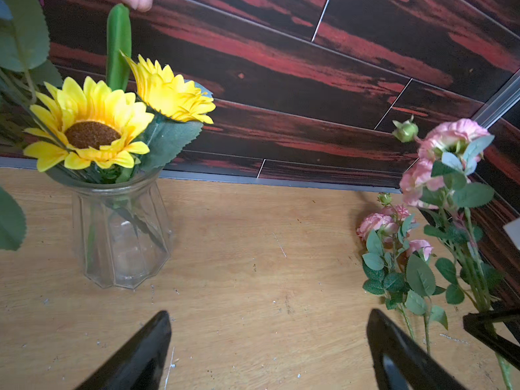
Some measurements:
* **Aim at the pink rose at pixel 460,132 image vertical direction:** up
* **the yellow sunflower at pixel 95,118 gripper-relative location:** left by 5.0 in, up by 2.4 in, forward by 4.3 in
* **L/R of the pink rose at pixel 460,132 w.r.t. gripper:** right
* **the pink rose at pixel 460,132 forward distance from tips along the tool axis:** 7.8 in
